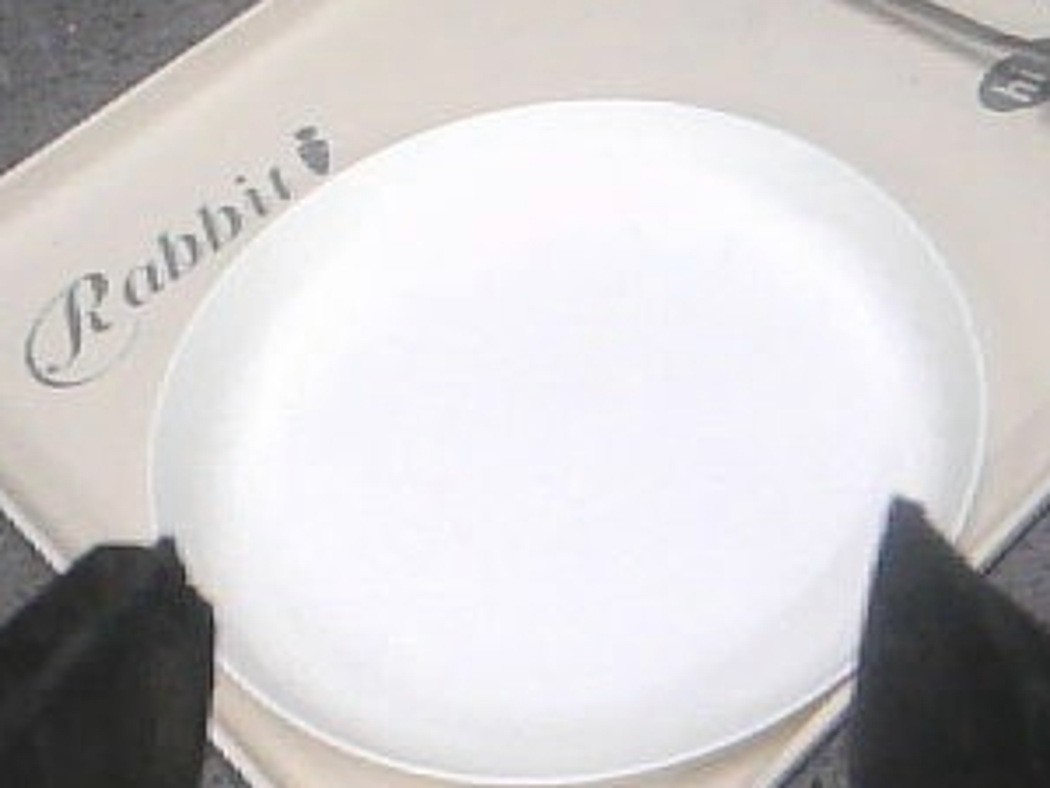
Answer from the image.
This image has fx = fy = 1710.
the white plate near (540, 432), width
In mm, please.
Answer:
About 180 millimetres.
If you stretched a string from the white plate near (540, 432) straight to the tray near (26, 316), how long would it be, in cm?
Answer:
About 14.4 centimetres.
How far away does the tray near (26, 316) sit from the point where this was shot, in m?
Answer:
About 0.442 metres.
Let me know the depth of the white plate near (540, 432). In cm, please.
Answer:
About 39.1 centimetres.
